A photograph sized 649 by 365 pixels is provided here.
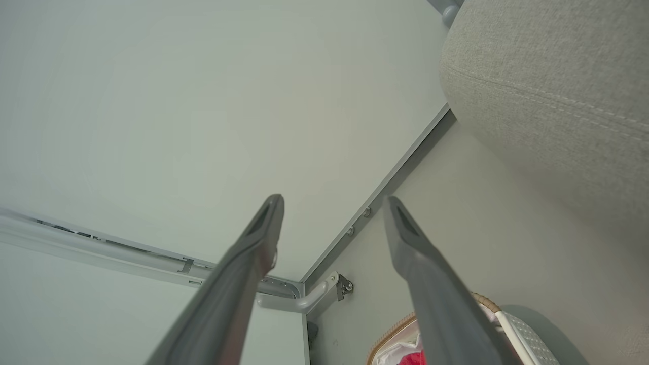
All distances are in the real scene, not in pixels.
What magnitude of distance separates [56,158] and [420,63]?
883 millimetres

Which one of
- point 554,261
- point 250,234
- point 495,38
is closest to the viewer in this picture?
point 250,234

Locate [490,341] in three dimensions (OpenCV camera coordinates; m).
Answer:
(0.036, 0.035, 0.052)

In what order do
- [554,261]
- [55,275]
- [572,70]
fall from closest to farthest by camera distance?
[572,70], [554,261], [55,275]

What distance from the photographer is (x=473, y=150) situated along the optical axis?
605mm

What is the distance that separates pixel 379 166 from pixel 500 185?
297 millimetres

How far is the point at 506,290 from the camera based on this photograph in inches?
17.10

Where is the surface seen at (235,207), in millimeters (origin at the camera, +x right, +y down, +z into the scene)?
(-260, 73, 726)

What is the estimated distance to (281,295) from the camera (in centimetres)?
88.3

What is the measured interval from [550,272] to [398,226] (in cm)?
47.3

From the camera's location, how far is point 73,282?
0.56 metres

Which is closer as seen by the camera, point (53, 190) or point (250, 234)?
point (250, 234)

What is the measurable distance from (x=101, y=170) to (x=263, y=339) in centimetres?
61.8

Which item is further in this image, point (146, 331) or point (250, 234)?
point (146, 331)

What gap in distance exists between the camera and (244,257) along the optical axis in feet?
0.26

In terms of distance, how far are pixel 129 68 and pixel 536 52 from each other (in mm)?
650

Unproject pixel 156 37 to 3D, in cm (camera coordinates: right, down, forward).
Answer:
(-32.5, -28.3, 46.9)

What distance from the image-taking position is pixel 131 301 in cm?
59.6

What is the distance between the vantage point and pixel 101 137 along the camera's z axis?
0.55 m

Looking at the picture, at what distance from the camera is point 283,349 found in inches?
28.09

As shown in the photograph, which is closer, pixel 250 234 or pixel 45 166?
pixel 250 234

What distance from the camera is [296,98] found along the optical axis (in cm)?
58.3

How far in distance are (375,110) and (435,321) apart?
24.03 inches
